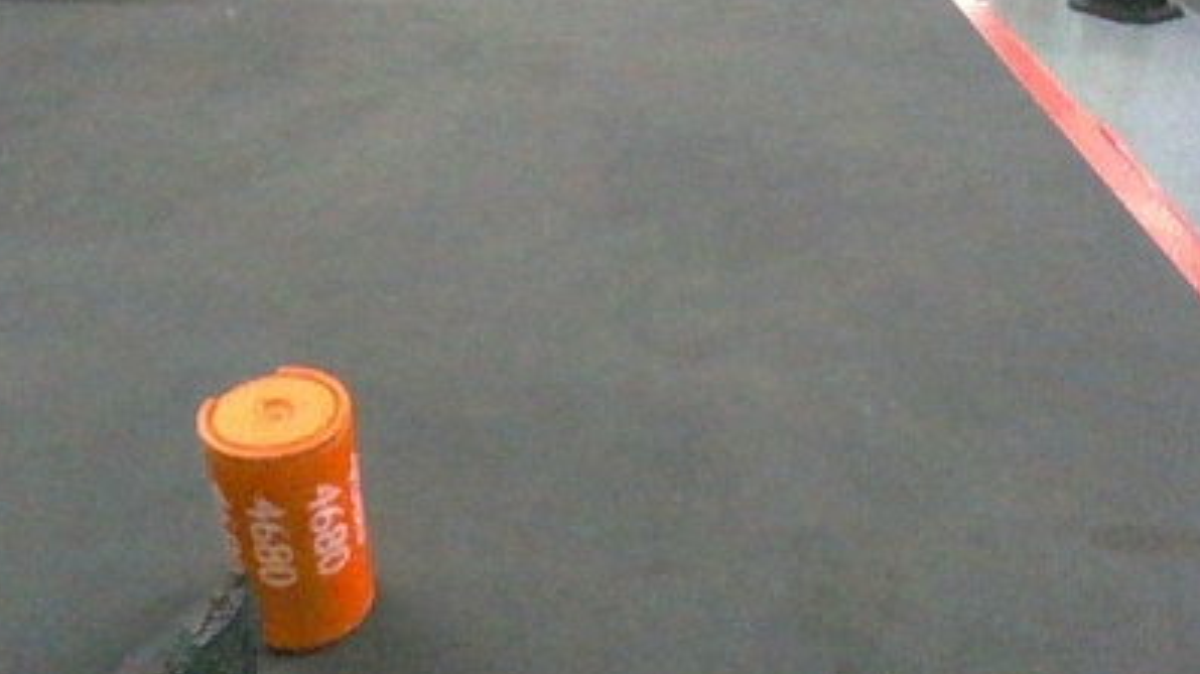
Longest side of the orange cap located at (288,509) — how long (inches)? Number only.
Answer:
3.5
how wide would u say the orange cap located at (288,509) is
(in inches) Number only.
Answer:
1.6
